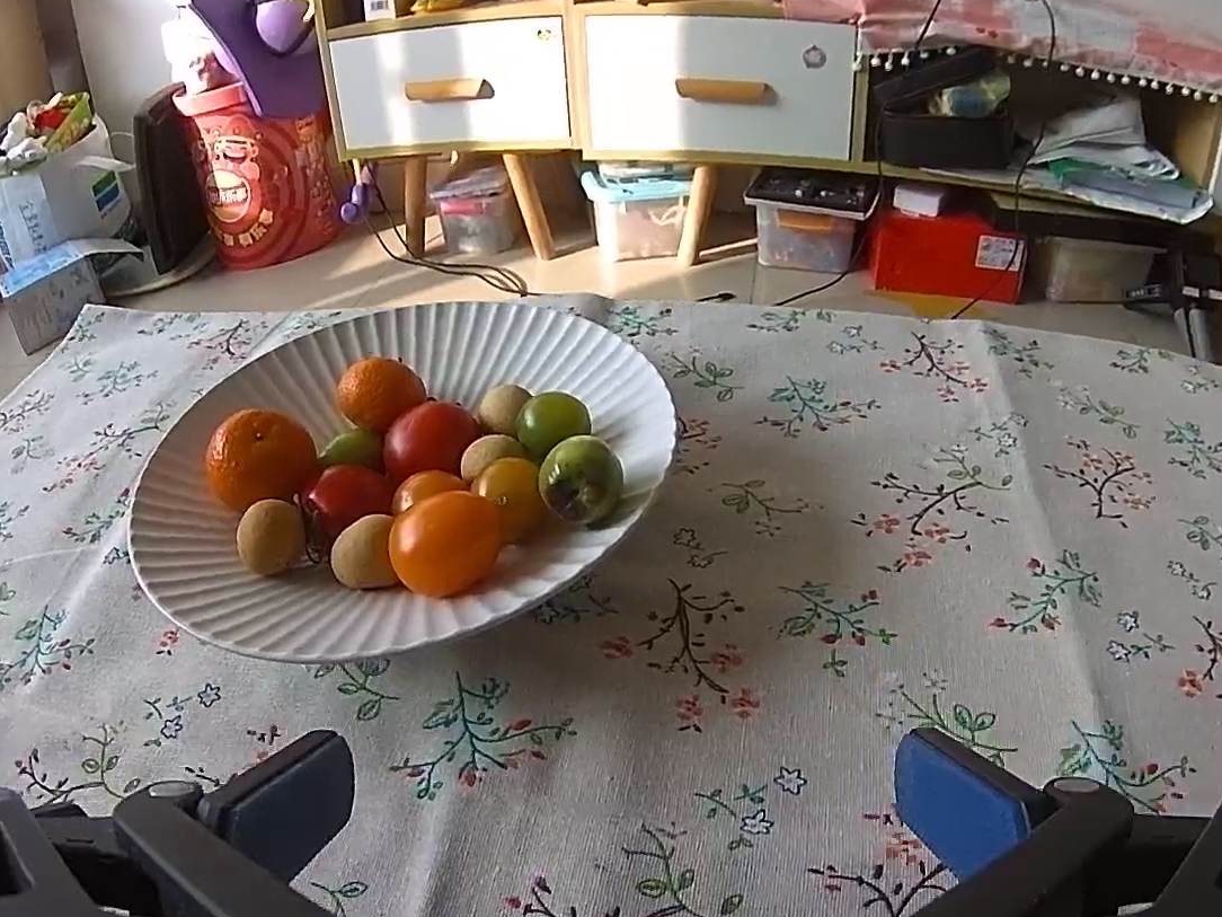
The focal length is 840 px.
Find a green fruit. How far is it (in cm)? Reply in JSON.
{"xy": [583, 474], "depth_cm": 25.6}
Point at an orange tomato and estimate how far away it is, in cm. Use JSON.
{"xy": [445, 545], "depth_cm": 25.1}
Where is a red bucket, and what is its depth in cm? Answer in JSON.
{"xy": [269, 178], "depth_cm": 123.1}
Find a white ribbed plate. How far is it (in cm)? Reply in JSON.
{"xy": [301, 617], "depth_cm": 25.2}
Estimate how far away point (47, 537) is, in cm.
33.0
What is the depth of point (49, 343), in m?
1.220
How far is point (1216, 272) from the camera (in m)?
0.958
